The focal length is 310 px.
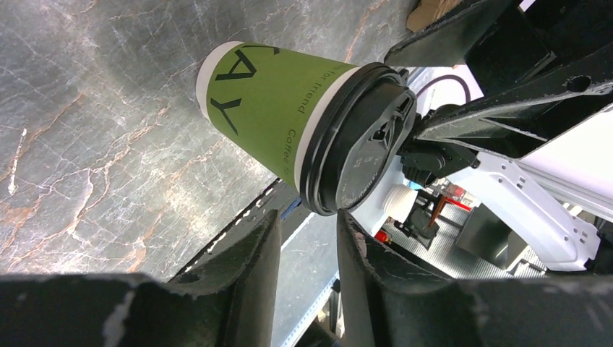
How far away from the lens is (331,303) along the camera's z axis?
865mm

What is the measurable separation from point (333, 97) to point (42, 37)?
0.12 m

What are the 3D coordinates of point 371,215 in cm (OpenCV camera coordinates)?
(14.8, 10.1, 77.6)

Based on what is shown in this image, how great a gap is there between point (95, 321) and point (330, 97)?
4.65 inches

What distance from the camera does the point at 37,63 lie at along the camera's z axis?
13.2 centimetres

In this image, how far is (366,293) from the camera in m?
0.07

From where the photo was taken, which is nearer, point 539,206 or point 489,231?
point 539,206

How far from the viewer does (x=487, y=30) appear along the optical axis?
21.1 centimetres

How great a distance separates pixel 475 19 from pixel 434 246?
4.29 metres

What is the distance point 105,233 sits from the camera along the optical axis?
0.20 m

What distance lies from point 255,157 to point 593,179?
0.76 m

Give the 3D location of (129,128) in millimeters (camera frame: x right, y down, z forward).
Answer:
(-104, -26, 178)

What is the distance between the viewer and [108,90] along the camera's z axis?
0.522ft

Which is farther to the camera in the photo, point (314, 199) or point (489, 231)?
point (489, 231)

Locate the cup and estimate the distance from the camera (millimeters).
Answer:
(264, 105), 155 millimeters

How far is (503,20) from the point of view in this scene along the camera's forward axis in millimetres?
208

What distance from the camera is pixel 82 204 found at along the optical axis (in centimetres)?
17.6

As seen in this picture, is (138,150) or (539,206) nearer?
(138,150)
